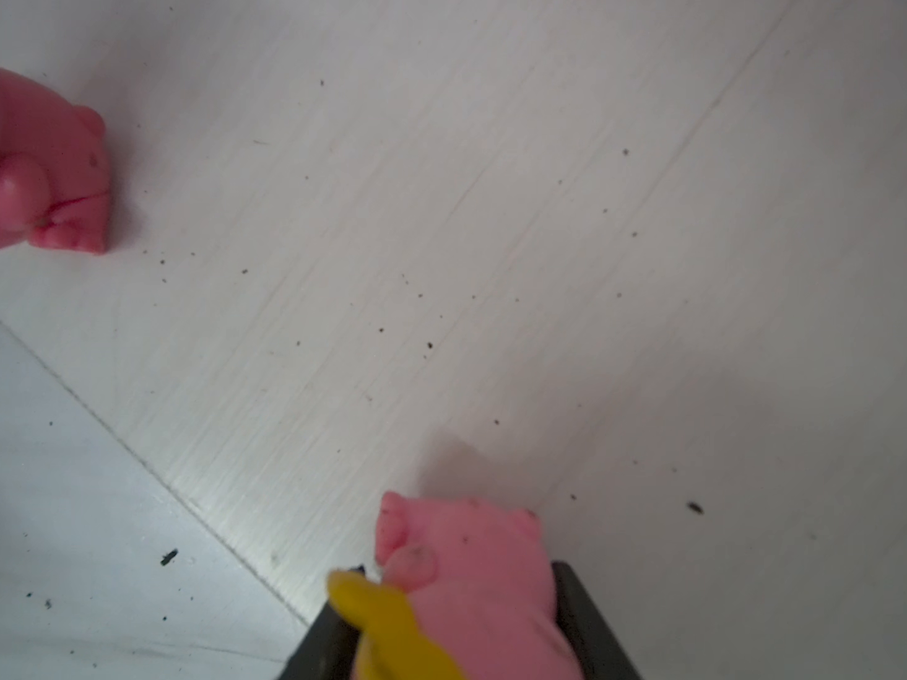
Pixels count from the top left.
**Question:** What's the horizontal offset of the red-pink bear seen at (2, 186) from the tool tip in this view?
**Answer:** left 3.7 inches

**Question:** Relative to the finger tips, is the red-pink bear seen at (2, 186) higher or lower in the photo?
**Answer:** higher

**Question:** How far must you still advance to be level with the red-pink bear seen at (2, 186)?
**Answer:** ~1.3 inches

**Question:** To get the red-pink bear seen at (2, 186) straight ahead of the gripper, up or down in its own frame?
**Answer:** up

